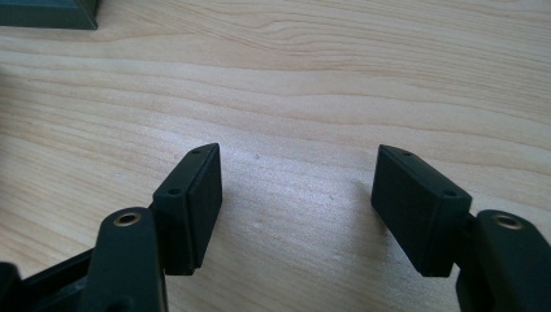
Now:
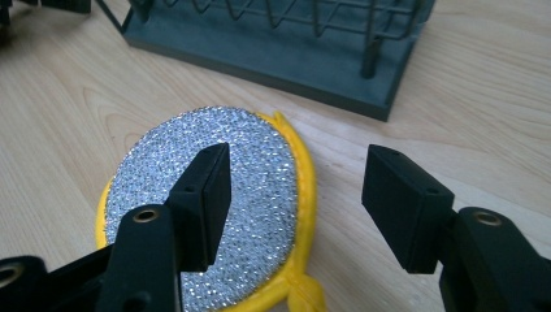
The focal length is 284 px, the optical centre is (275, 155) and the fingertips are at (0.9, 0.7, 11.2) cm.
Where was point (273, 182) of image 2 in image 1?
out of view
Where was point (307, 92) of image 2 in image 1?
out of view
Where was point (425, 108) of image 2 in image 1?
[137, 11]
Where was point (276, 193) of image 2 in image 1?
out of view
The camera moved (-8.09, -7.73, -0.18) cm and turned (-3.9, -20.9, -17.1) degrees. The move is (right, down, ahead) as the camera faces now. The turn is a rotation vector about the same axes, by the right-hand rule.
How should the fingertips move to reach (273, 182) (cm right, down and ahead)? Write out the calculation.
Match in image 1: out of view, so can't triangulate
Estimated depth ≈ 14.5 cm
Right of the camera = (x − centre x) × depth ÷ focal length = (273 − 275) × 14.5 ÷ 284 = -0.1 cm
Down from the camera = (y − centre y) × depth ÷ focal length = (182 − 155) × 14.5 ÷ 284 = 1.4 cm
Offset = (right, down, depth) − fingertips = (-0.1, 1.4, 14.5) − (0.9, 0.7, 11.2) = (-1.0, 0.7, 3.3) cm
Is that point where the fingertips would close? no
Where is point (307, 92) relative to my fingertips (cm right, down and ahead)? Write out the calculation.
Match in image 1: out of view, so can't triangulate
Estimated depth ≈ 18.4 cm
Right of the camera = (x − centre x) × depth ÷ focal length = (307 − 275) × 18.4 ÷ 284 = 2.1 cm
Down from the camera = (y − centre y) × depth ÷ focal length = (92 − 155) × 18.4 ÷ 284 = -4.1 cm
Offset = (right, down, depth) − fingertips = (2.1, -4.1, 18.4) − (0.9, 0.7, 11.2) = (1.2, -4.8, 7.2) cm
Is that point where the fingertips would close? no
